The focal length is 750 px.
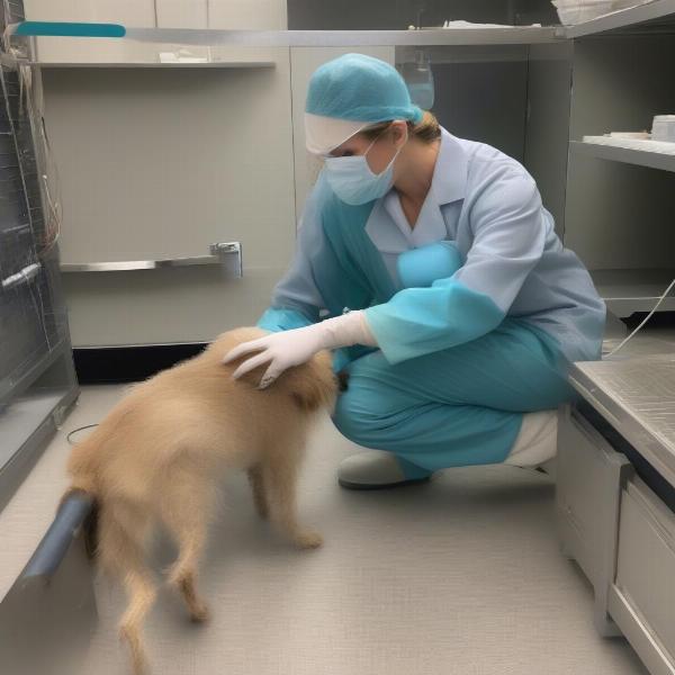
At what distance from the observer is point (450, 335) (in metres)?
1.28

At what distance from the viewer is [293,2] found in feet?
7.50

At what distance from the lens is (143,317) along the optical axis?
2.24 metres

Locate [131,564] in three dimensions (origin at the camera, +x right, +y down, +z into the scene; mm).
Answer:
(-300, 329, 1085)

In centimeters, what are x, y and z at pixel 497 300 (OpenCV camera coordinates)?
(27, -6, 126)

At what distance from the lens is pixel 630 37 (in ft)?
6.66

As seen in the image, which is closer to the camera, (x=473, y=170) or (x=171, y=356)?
(x=473, y=170)

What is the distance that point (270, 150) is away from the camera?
2.13 meters

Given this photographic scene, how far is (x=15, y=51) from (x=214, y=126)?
54 centimetres

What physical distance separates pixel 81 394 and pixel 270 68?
108cm

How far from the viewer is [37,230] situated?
1939 mm

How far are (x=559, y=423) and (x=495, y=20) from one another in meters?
1.64

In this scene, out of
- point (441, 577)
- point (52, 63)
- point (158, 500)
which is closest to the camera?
point (158, 500)

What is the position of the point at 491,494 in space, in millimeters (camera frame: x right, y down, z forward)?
(320, 327, 1560)

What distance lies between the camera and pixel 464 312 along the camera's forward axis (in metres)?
1.26

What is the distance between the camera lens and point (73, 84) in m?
2.01

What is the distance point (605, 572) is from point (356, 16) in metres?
1.90

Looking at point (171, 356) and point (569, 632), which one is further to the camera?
point (171, 356)

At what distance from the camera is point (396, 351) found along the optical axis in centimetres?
130

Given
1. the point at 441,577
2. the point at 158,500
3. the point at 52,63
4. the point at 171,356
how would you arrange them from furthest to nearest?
1. the point at 171,356
2. the point at 52,63
3. the point at 441,577
4. the point at 158,500

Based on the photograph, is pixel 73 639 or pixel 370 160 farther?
pixel 370 160

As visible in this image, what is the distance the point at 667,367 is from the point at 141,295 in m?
1.52

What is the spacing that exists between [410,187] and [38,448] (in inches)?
42.1
